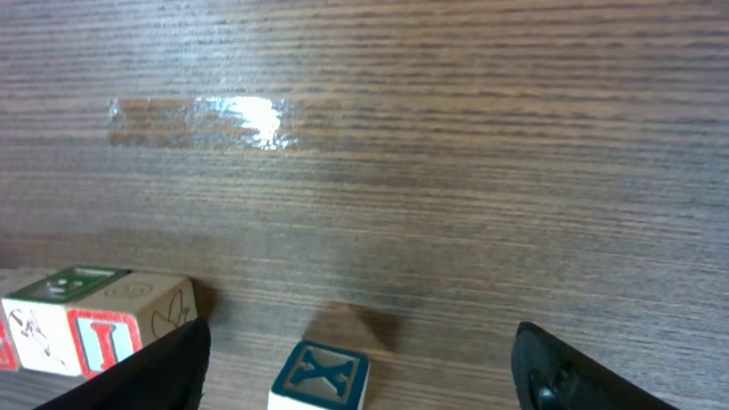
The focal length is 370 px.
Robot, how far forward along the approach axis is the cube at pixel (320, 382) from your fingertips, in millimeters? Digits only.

18

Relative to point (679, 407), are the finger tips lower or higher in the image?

higher

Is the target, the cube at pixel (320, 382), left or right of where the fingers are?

left

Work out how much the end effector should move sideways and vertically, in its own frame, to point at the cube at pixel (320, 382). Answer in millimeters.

14 to the left, then 37 down

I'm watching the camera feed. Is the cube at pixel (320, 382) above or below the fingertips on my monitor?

below

